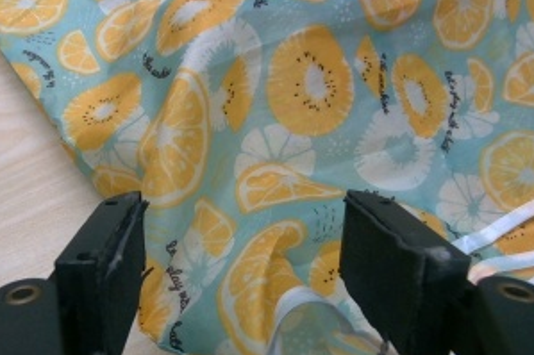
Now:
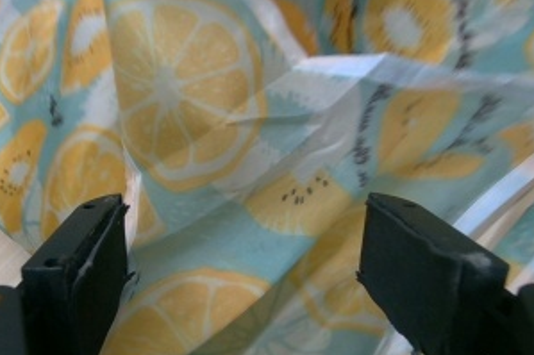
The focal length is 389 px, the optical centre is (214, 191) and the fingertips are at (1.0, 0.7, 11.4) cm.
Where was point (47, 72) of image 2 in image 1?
[142, 37]
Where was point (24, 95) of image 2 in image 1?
[117, 55]
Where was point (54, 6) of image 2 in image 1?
out of view
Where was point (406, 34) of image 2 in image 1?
[417, 102]
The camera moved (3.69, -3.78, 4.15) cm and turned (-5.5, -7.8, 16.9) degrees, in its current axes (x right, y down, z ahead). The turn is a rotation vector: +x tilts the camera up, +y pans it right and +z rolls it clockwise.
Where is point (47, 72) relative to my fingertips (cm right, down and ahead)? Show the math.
Same point in image 1: (142, 37)
Lens distortion: small
With the camera's turn undone = (142, 37) rotated by (5.5, 7.8, -16.9) degrees = (146, 18)
Disparity in x = 146 - 47 = 99 px
Pixels from centre = 146 - 214 = -68 px
Depth = (focal length * move right - pixels from centre * move ahead) / disparity = (389 * 3.69 - (-68) * 4.15) / 99 = (1435.41 - (-282.2)) / 99 = 1717.61 / 99 = 17.3 cm
Right of the camera = (x - centre x) * depth / focal length = (47 - 214) * 17.3 / 389 = -7.4 cm
Down from the camera = (y - centre y) * depth / focal length = (72 - 191) * 17.3 / 389 = -5.3 cm
Offset = (right, down, depth) - fingertips = (-7.4, -5.3, 17.3) - (1.0, 0.7, 11.4) = (-8.4, -6.0, 5.9) cm
Would the fingertips close on that exact spot? no
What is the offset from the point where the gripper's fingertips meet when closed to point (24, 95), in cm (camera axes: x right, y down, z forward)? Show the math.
Same point in image 1: (117, 55)
Lens distortion: small
With the camera's turn undone = (117, 55) rotated by (5.5, 7.8, -16.9) degrees = (128, 44)
Disparity in x = 128 - 24 = 104 px
Pixels from centre = 128 - 214 = -86 px
Depth = (focal length * move right - pixels from centre * move ahead) / disparity = (389 * 3.69 - (-86) * 4.15) / 104 = (1435.41 - (-356.9)) / 104 = 1792.31 / 104 = 17.2 cm
Right of the camera = (x - centre x) * depth / focal length = (24 - 214) * 17.2 / 389 = -8.4 cm
Down from the camera = (y - centre y) * depth / focal length = (95 - 191) * 17.2 / 389 = -4.2 cm
Offset = (right, down, depth) - fingertips = (-8.4, -4.2, 17.2) - (1.0, 0.7, 11.4) = (-9.4, -4.9, 5.8) cm
Would the fingertips close on that exact spot? no
